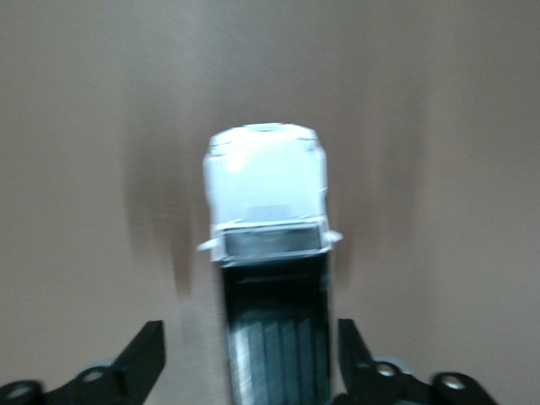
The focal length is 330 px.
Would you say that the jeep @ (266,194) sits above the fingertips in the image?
yes
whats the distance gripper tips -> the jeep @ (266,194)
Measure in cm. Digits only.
7.7
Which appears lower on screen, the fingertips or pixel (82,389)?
pixel (82,389)
